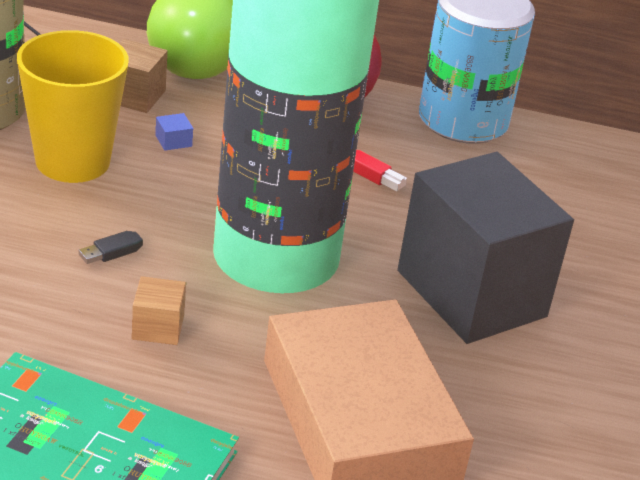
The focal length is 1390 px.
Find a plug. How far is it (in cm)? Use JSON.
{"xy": [112, 247], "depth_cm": 93.0}
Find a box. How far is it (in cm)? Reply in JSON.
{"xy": [483, 245], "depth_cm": 86.0}
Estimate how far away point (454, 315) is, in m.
0.908
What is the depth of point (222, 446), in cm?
79.2
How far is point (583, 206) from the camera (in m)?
1.046
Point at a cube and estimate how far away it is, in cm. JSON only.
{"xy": [158, 310], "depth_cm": 85.7}
